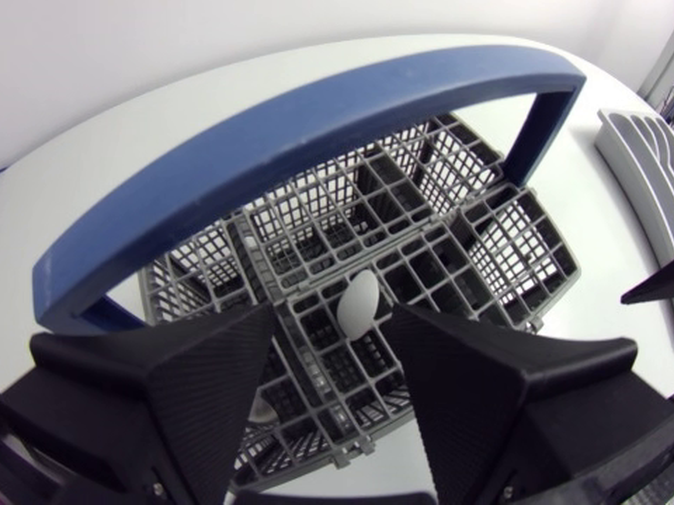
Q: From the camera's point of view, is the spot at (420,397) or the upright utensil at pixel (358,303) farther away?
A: upright utensil at pixel (358,303)
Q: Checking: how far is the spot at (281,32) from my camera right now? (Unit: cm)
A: 40.0
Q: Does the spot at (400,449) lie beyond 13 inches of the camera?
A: no
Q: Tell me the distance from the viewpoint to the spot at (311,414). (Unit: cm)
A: 11.9
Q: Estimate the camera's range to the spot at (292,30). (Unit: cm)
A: 40.2
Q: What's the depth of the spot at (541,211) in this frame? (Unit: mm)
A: 160
